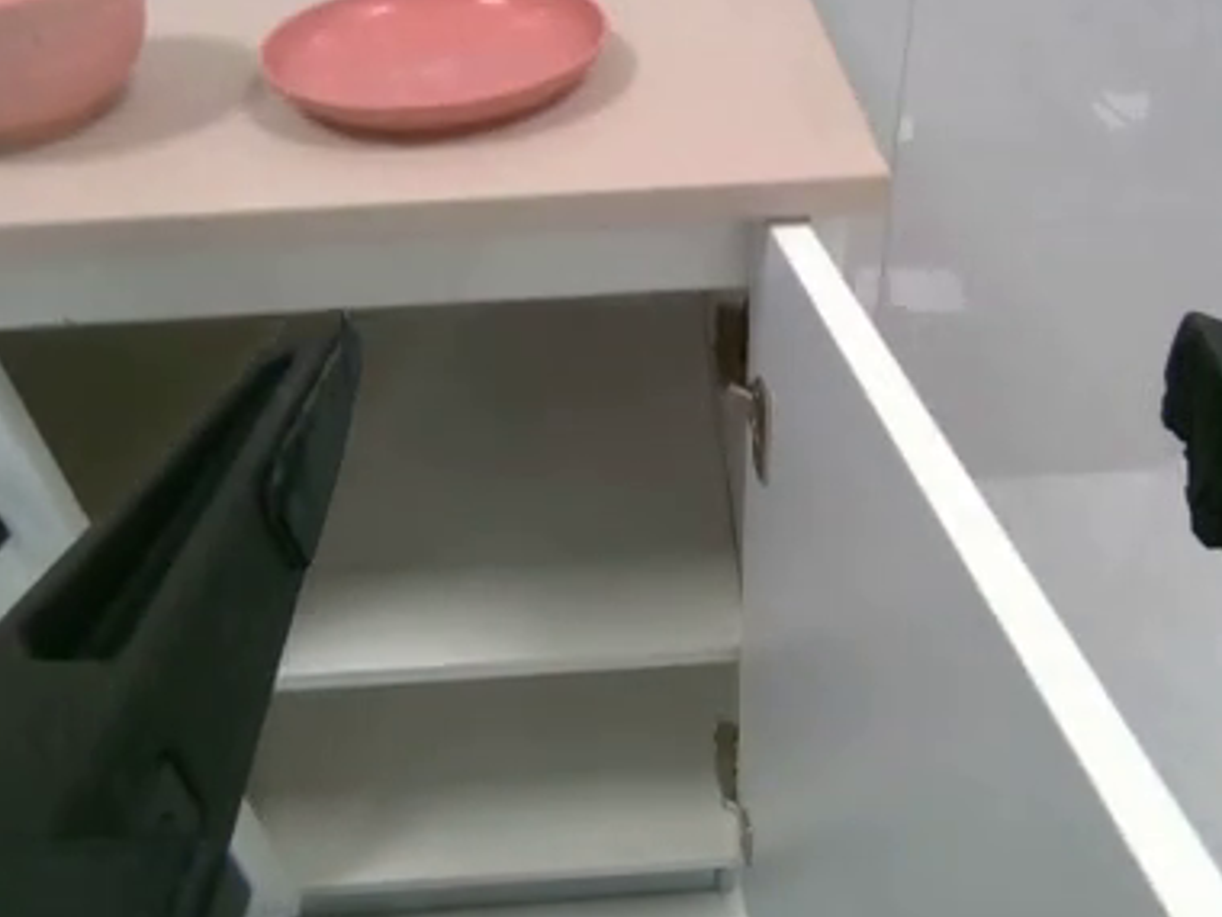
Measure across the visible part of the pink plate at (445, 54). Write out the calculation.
Actual span ≈ 16.0 cm
Edges: (262, 54), (596, 54)
Apparent span = 596 − 262 = 334 px
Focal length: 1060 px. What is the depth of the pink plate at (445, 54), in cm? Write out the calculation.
Depth = focal length × actual span ÷ apparent span = 1060 × 16.0 ÷ 334 = 50.8 cm
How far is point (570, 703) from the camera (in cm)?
93.6
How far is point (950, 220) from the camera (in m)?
1.142
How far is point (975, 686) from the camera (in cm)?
30.3
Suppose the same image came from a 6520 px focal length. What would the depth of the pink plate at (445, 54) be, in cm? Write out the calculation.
Depth = focal length × actual span ÷ apparent span = 6520 × 16.0 ÷ 334 = 312.3 cm
